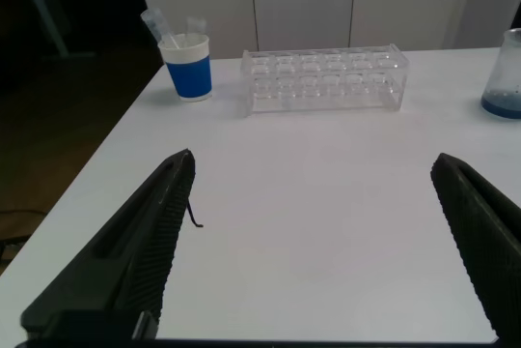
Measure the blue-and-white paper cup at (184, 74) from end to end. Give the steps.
Actual span ≈ 10.8 cm
Endpoints: (183, 34), (186, 101)
Span in the image = √((186 - 183)² + (101 - 34)²) = 67 px
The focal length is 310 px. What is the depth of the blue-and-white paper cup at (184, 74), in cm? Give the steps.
Depth = focal length · actual span / span in the image = 310 · 10.8 / 67 = 50.0 cm
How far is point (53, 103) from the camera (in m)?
2.24
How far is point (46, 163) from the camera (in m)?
1.72
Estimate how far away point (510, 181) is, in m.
0.35
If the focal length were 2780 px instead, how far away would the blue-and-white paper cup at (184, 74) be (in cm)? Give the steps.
Depth = focal length · actual span / span in the image = 2780 · 10.8 / 67 = 448.1 cm
